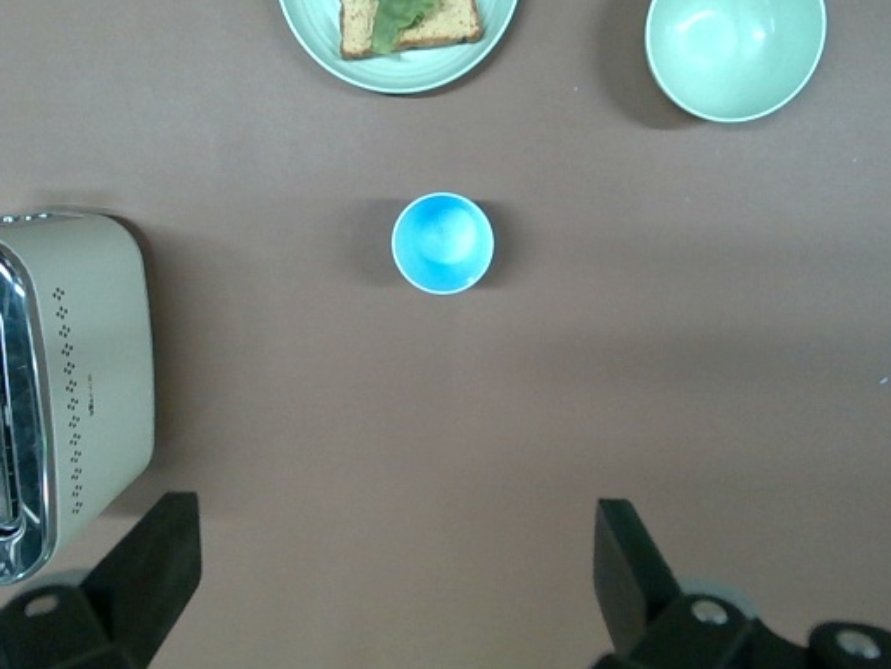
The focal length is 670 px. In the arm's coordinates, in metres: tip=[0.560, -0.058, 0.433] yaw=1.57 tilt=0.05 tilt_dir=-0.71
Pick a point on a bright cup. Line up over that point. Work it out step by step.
Bright cup: pixel (442, 243)
Where the gripper would land: (444, 290)
Offset right in the picture ≈ 0.000 m
Offset up in the picture ≈ 0.042 m
Picture right, in the arm's axes = (cos(yaw), sin(yaw)) = (cos(1.57), sin(1.57)) = (0.001, 1.000)
Picture up, in the arm's axes = (-sin(yaw), cos(yaw)) = (-1.000, 0.001)
Move = offset right × picture right + offset up × picture up = 0.000 × (0.001, 1.000) + 0.042 × (-1.000, 0.001) = (-0.042, 0.000) m
Goal = tip + move = (0.560, -0.058) + (-0.042, 0.000) = (0.518, -0.058) m
Distance to move = √((-0.042)² + 0.000²) = 0.042 m
Lined up before the move (within 0.02 m)? 0.042 ≥ 0.02, so no
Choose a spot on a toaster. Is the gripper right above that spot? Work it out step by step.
Toaster: pixel (71, 378)
Where the gripper would land: (444, 290)
Offset right in the picture ≈ -0.260 m
Offset up in the picture ≈ -0.039 m
Picture right, in the arm's axes = (cos(yaw), sin(yaw)) = (cos(1.57), sin(1.57)) = (0.001, 1.000)
Picture up, in the arm's axes = (-sin(yaw), cos(yaw)) = (-1.000, 0.001)
Move = offset right × picture right + offset up × picture up = -0.260 × (0.001, 1.000) + (-0.039) × (-1.000, 0.001) = (0.039, -0.260) m
Goal = tip + move = (0.560, -0.058) + (0.039, -0.260) = (0.599, -0.318) m
Distance to move = √(0.039² + (-0.260)²) = 0.263 m
Lined up (within 0.02 m)? 0.263 ≥ 0.02, so no
